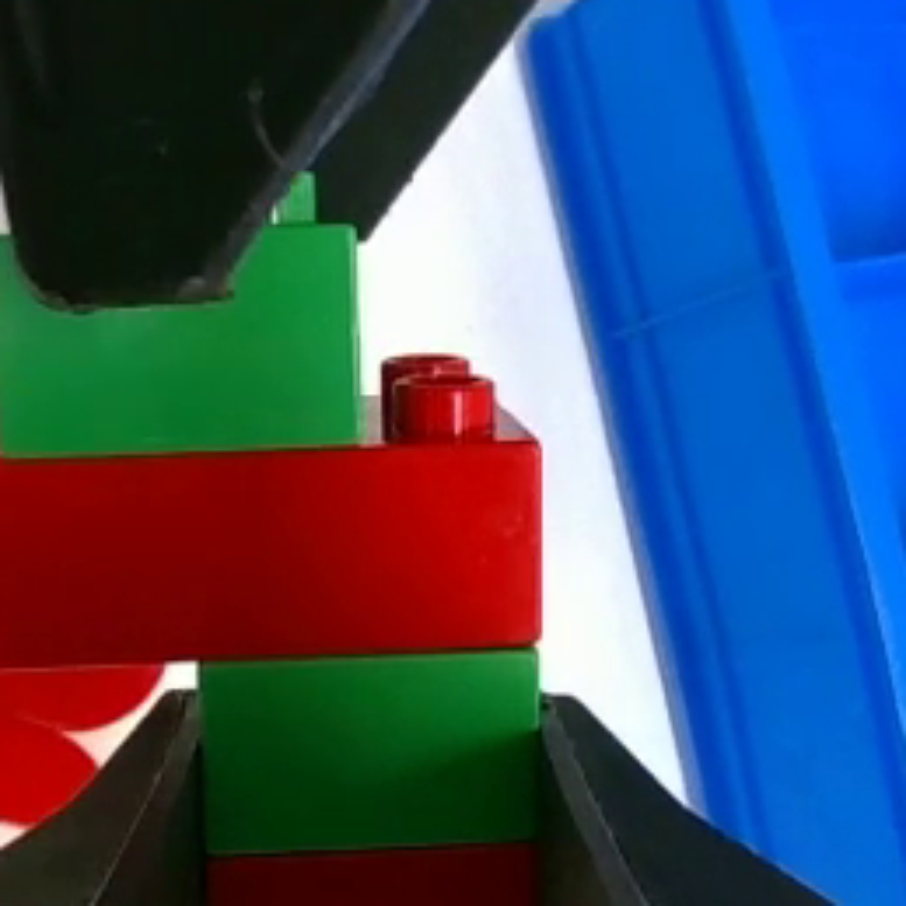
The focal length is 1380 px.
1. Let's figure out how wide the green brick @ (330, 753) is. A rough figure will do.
approx. 2 cm
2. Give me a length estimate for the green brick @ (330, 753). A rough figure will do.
approx. 3 cm
